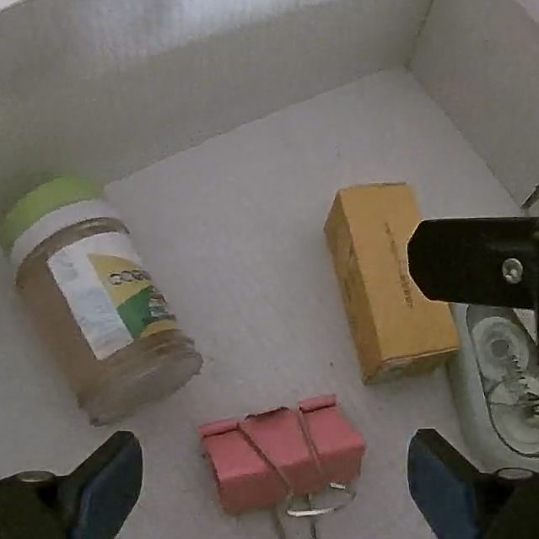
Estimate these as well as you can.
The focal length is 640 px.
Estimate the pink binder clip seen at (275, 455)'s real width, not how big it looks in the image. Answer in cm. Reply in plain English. 3.2 cm
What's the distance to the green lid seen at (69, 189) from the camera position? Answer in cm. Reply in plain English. 21.4 cm or so.
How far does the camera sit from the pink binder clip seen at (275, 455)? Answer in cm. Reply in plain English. 20.7 cm, roughly.
